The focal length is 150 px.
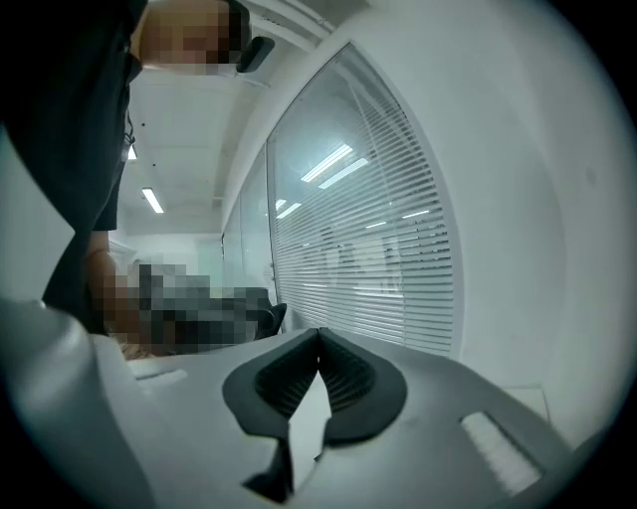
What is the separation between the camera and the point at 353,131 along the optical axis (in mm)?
534

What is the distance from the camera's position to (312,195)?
76.8cm

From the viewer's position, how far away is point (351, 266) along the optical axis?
1.960 ft

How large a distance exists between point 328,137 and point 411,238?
2.065 ft

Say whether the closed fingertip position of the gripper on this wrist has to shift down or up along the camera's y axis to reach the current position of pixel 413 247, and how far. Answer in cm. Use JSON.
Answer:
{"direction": "up", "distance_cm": 7.1}

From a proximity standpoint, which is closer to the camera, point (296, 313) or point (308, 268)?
point (308, 268)

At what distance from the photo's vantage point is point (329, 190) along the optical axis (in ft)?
2.187

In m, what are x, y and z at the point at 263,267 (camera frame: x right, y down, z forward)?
(-0.522, 0.141, 1.365)

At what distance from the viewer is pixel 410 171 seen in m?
0.393

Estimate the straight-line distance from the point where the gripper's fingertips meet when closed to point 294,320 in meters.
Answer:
0.982

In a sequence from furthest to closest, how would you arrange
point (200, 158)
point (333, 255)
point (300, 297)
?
point (200, 158) → point (300, 297) → point (333, 255)

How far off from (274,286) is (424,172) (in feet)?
3.790

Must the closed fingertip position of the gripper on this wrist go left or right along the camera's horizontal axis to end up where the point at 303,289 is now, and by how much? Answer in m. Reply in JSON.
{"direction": "left", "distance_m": 0.085}

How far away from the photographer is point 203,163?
266.6cm

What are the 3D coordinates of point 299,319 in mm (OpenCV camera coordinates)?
(-128, 437, 932)

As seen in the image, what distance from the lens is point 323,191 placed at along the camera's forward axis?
0.698 meters

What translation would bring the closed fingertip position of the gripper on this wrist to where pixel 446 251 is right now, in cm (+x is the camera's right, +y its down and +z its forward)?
(35.4, -5.8, 23.0)

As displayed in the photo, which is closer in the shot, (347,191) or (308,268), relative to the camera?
(347,191)

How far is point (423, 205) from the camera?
378 mm

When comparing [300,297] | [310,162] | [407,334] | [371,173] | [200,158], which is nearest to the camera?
[407,334]

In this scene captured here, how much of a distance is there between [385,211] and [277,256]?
863 mm

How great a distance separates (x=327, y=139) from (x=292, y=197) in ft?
1.341

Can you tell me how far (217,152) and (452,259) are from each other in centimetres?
400.3

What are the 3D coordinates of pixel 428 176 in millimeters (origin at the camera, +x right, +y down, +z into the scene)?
(318, -222, 351)

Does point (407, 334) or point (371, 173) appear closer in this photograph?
point (407, 334)

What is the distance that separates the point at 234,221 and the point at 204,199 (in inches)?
105.56

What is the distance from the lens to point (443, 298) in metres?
0.342
